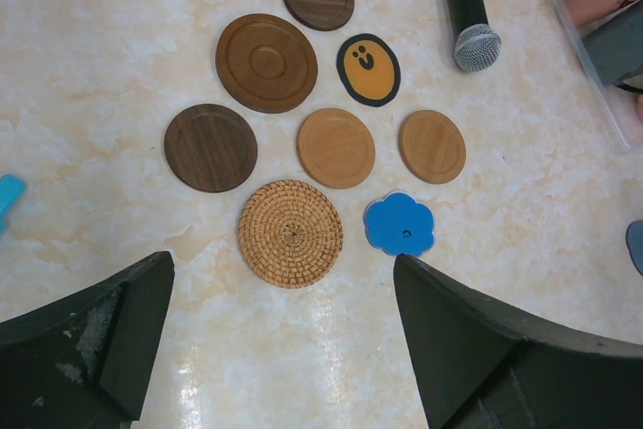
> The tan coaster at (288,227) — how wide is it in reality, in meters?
My estimate is 0.107 m.
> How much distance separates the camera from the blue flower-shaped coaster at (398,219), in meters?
About 0.424 m from the camera.
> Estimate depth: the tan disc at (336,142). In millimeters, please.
Depth: 415 mm.
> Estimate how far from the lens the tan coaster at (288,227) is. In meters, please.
That's 0.382 m.
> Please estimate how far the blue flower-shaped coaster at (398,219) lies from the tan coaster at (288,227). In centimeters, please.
12.9 cm or so.
